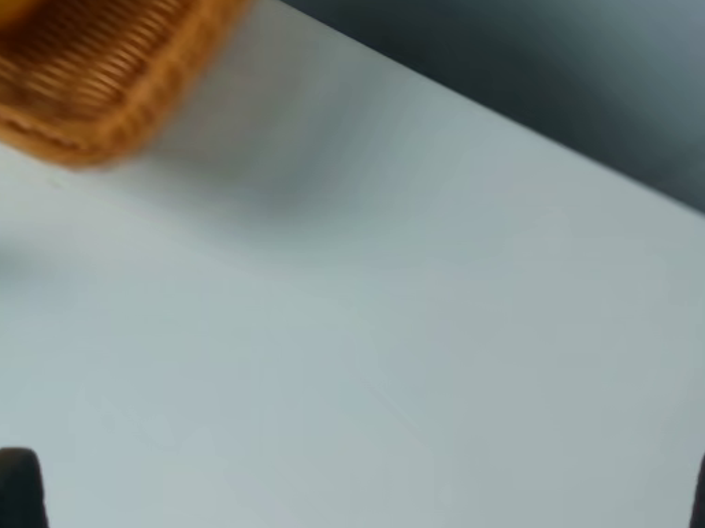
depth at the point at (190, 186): 46.9 centimeters
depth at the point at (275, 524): 45.2 centimeters
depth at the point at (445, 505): 47.3 centimeters
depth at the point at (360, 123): 49.8 centimeters
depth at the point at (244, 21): 49.5 centimeters
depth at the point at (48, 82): 43.8 centimeters
